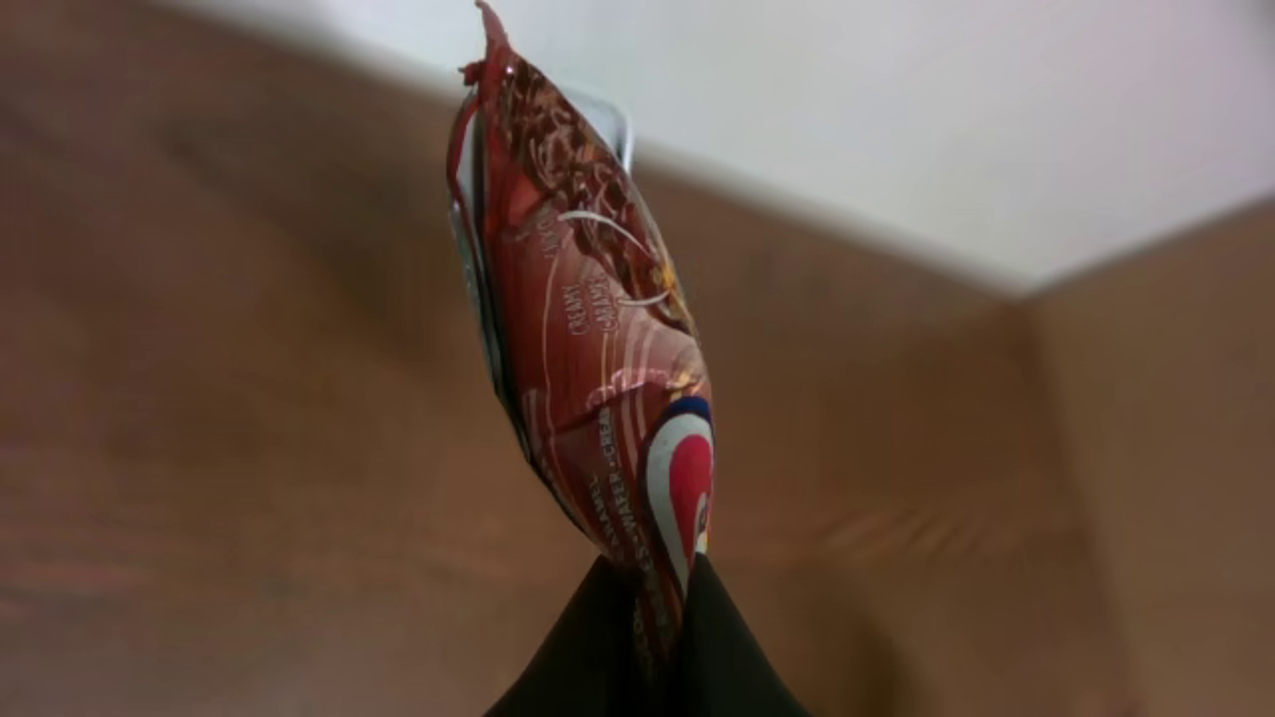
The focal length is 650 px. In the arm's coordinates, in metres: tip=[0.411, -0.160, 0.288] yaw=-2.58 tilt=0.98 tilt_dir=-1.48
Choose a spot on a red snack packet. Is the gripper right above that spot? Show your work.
Red snack packet: at (588, 339)
Going straight down, the gripper lands at: (312, 602)
Gap right in the image ≈ -0.020 m (as if seen from straight overhead; perspective puts the point's pixel right of the landing spot)
Gap up in the image ≈ 0.029 m
Image right, in the arm's axes = (cos(yaw), sin(yaw)) = (cos(-2.58), sin(-2.58)) = (-0.846, -0.533)
Image up, in the arm's axes = (-sin(yaw), cos(yaw)) = (0.533, -0.846)
Move = gap right × image right + gap up × image up = -0.020 × (-0.846, -0.533) + 0.029 × (0.533, -0.846) = (0.032, -0.014) m
New position = tip + move = (0.411, -0.160) + (0.032, -0.014) = (0.443, -0.174) m
Length of the move = √(0.032² + (-0.014)²) = 0.035 m
Lined up (within 0.02 m)? 0.035 ≥ 0.02, so no
